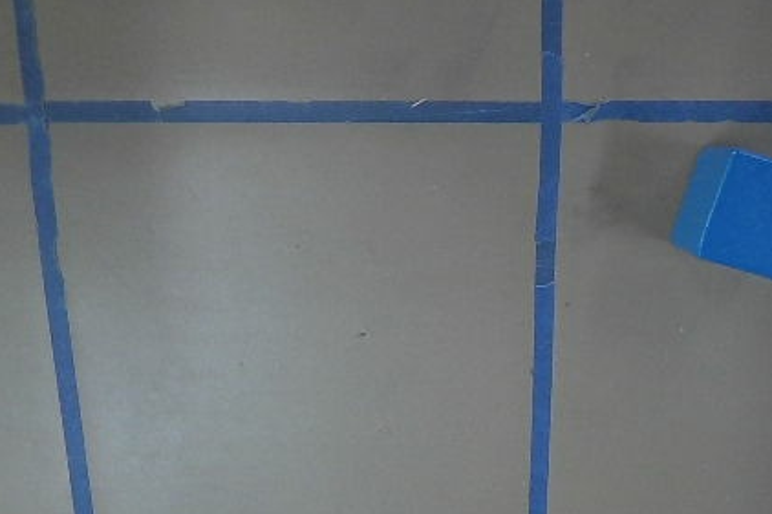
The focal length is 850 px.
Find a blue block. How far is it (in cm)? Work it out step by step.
Pixel: (752, 209)
Edges: (735, 268), (769, 160)
Size in the image = sqrt((769 - 735)**2 + (268 - 160)**2) = 113 px
Physical size ~ 4.8 cm
Distance from the camera = focal length * physical size / size in the image = 850 * 4.8 / 113 = 36.1 cm
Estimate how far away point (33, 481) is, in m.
0.453
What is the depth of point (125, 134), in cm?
40.6
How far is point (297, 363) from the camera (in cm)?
43.9
